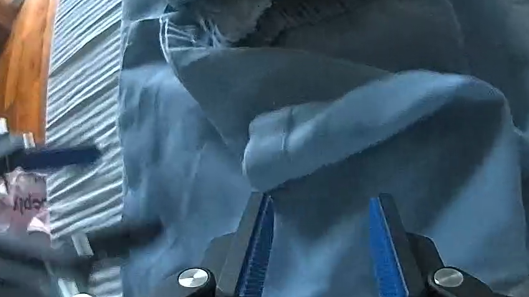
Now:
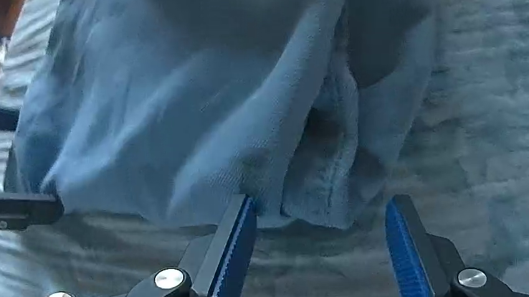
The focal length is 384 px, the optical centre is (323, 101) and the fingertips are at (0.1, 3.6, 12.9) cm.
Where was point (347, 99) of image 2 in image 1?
[528, 150]
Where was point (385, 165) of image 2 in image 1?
out of view
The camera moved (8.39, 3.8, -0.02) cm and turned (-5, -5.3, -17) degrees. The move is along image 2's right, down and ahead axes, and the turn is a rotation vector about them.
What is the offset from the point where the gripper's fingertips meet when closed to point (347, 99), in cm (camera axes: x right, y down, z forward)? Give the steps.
In image 1: (528, 150)
Lens distortion: too large to triangulate
Depth by eye ~ 14.5 cm
Right of the camera = (x - centre x) * depth / focal length = (347 - 323) * 14.5 / 384 = 0.9 cm
Down from the camera = (y - centre y) * depth / focal length = (99 - 101) * 14.5 / 384 = -0.1 cm
Offset = (right, down, depth) - fingertips = (0.9, -0.1, 14.5) - (0.1, 3.6, 12.9) = (0.8, -3.7, 1.6) cm
Would the fingertips close on that exact spot? no
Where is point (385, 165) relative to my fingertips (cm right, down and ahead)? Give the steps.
In image 1: out of view, so can't triangulate
Depth by eye ~ 14.9 cm
Right of the camera = (x - centre x) * depth / focal length = (385 - 323) * 14.9 / 384 = 2.4 cm
Down from the camera = (y - centre y) * depth / focal length = (165 - 101) * 14.9 / 384 = 2.5 cm
Offset = (right, down, depth) - fingertips = (2.4, 2.5, 14.9) - (0.1, 3.6, 12.9) = (2.3, -1.1, 2.0) cm
Would the fingertips close on that exact spot? no
